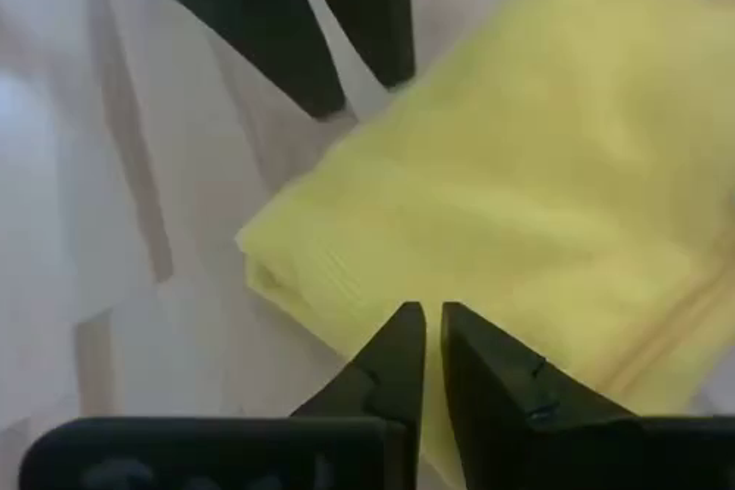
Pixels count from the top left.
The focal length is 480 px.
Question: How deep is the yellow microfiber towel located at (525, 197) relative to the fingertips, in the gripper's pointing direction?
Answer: 0.049 m.

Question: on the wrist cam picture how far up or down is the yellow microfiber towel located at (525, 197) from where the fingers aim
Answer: Up: 0.014 m.

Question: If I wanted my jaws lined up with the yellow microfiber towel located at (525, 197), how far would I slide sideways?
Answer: Right: 0.034 m.

